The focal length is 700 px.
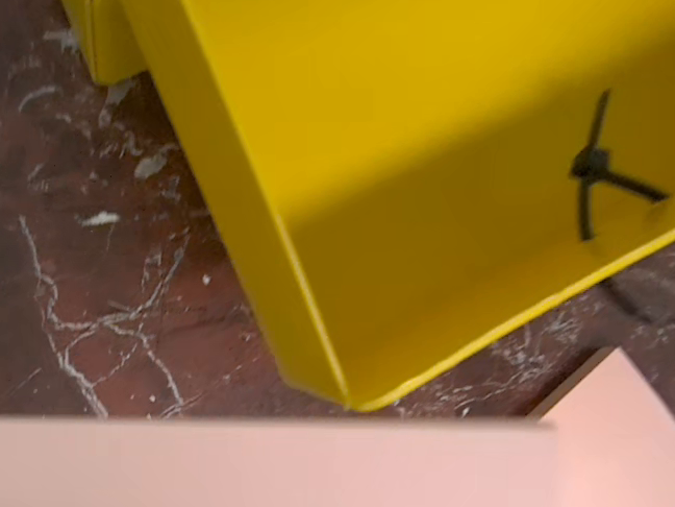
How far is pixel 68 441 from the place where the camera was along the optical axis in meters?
0.063

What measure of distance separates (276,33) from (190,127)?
0.165 ft

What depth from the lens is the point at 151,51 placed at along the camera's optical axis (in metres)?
0.191

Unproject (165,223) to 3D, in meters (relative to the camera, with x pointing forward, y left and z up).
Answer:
(0.278, 0.069, 0.012)

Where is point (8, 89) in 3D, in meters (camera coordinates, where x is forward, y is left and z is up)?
(0.267, 0.129, 0.062)

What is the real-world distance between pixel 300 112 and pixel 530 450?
165 mm

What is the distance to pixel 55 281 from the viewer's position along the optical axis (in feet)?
0.856

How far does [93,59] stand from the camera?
251 mm

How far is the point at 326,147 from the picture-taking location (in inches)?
8.78

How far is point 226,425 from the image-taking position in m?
0.065

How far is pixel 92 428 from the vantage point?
63mm

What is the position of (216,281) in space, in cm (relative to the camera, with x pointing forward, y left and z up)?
(28.1, 4.9, -1.0)

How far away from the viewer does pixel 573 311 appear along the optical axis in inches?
13.00

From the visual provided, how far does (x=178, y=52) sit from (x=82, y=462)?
0.404 ft

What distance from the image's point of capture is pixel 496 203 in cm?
23.6

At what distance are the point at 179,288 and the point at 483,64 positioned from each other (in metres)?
0.125
